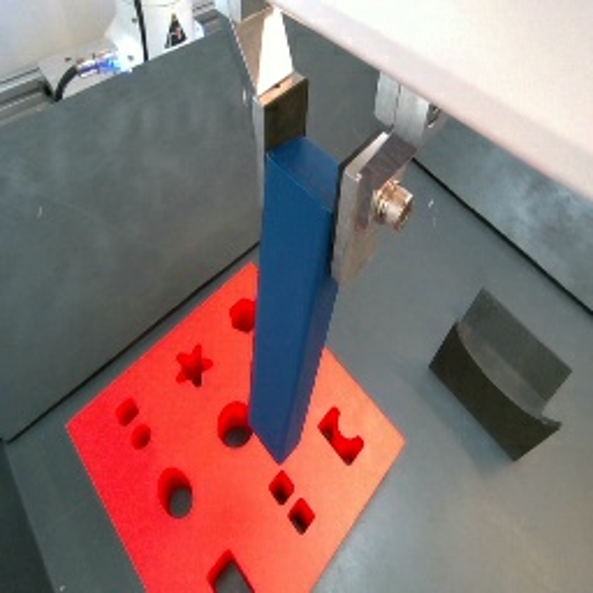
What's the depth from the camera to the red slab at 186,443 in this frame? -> About 33.3 centimetres.
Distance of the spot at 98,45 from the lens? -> About 69.7 centimetres.
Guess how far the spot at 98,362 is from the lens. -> About 40.6 centimetres.
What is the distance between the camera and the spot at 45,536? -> About 33.5 centimetres.
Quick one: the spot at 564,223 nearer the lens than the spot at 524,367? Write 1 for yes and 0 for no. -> 0
